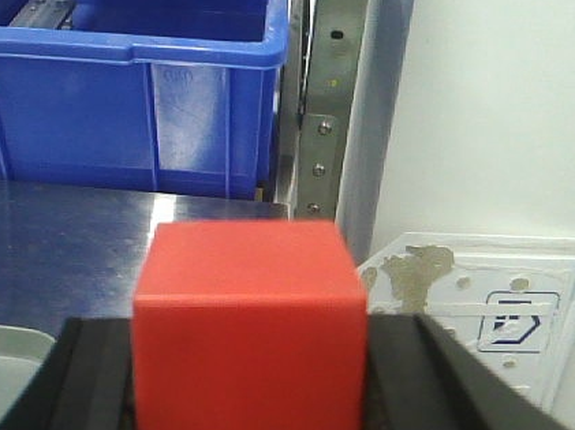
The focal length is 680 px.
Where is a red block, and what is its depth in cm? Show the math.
Pixel: (249, 324)
Opposite edges: (134, 359), (365, 359)
Span in the image = 365 - 134 = 231 px
Real span ≈ 3.2 cm
Depth = focal length × real span / span in the image = 680 × 3.2 / 231 = 9.4 cm
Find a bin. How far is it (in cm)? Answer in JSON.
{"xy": [148, 98], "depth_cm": 54.3}
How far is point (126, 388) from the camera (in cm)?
9.4
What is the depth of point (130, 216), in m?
0.547
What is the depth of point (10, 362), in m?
0.400
